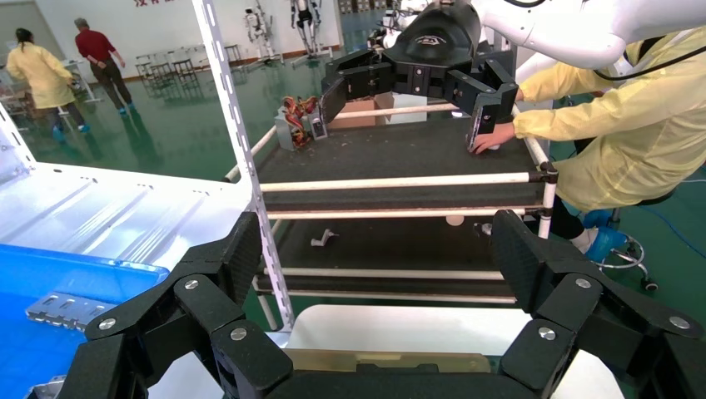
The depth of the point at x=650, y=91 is 0.873 metres.
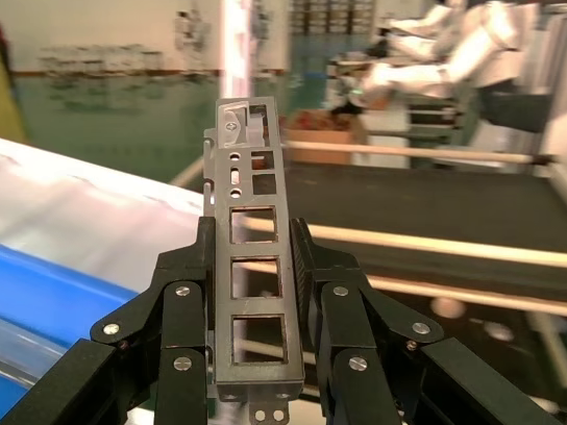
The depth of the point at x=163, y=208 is 0.560 metres.
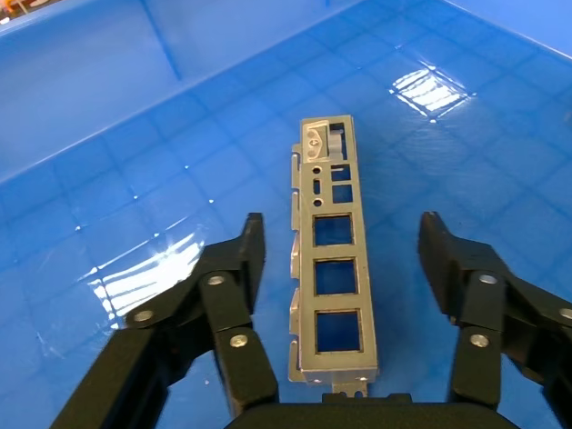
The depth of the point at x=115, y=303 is 0.213 metres.
